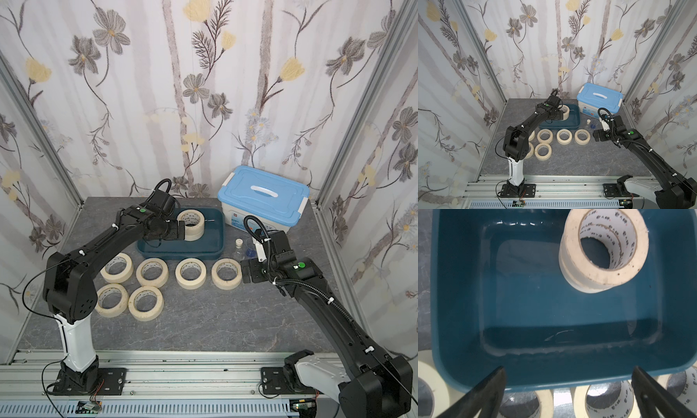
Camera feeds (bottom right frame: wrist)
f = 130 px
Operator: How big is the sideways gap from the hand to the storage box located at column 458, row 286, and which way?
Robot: About 14.6 centimeters to the left.
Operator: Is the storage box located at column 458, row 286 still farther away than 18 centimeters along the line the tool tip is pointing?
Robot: no
